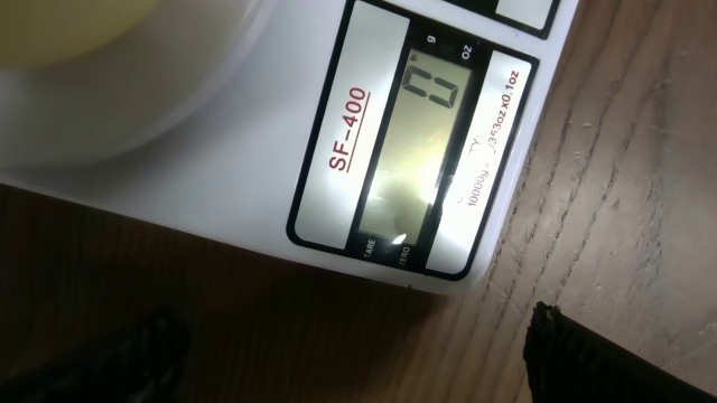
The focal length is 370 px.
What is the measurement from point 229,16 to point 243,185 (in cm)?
4.1

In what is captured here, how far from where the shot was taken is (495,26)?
0.099m

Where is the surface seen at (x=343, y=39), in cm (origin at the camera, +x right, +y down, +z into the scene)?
(-0.5, -4.2, 9.4)

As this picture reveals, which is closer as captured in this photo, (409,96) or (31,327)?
(409,96)

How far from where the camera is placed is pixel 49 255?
12.2cm

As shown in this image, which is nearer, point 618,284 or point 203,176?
point 203,176

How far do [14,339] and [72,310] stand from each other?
0.023 meters

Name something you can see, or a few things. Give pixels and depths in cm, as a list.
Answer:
- display (431, 158): 10.3 cm

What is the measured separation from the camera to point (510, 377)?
0.132 m

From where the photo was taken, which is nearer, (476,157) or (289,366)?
(476,157)

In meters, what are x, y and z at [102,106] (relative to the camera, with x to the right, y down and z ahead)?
(-0.059, -0.022, 0.082)

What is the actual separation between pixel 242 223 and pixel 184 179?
19 mm

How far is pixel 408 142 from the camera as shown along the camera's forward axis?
0.101m

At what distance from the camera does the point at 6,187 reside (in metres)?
0.118

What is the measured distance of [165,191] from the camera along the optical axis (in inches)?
3.81

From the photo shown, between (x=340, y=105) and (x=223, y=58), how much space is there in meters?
0.031

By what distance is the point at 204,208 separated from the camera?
0.321 ft

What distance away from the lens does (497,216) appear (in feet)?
0.356
